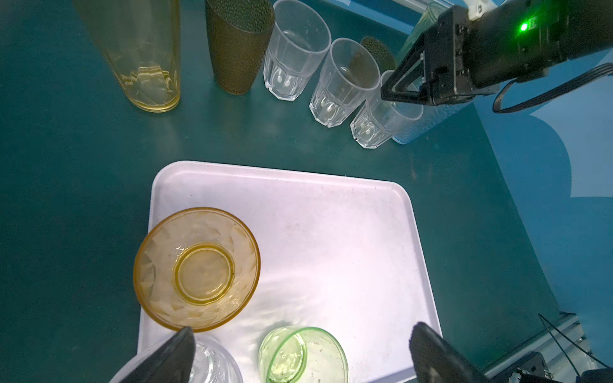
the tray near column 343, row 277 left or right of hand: right
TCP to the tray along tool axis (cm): 16.3
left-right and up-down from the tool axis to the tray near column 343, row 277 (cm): right by 5.9 / down by 12.1
